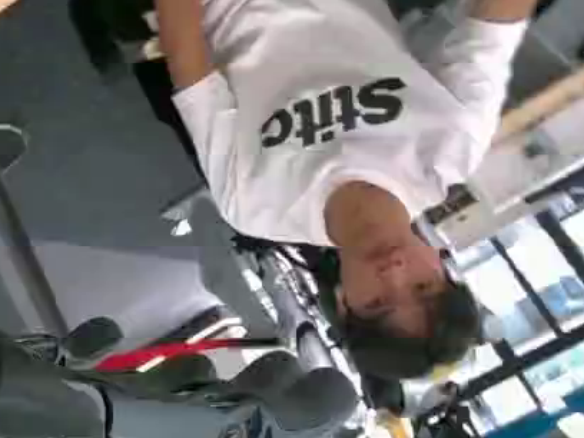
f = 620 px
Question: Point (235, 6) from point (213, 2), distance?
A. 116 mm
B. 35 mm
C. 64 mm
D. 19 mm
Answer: B. 35 mm

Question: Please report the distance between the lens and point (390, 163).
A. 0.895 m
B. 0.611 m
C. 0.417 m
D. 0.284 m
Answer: A. 0.895 m

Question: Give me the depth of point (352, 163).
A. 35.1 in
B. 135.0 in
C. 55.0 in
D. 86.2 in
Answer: A. 35.1 in

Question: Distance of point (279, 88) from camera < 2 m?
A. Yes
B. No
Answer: A. Yes

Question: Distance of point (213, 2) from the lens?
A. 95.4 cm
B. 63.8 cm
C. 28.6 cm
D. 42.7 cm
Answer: A. 95.4 cm

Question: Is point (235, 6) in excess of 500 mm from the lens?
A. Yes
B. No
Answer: A. Yes

